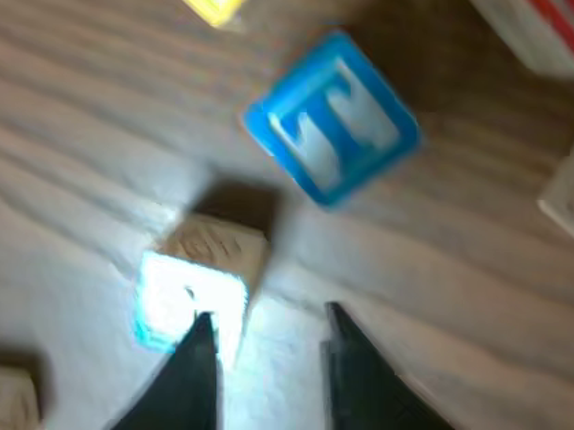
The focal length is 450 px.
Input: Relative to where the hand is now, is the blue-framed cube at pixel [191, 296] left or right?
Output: left
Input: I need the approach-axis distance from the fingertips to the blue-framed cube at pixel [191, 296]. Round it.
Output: 1 inch
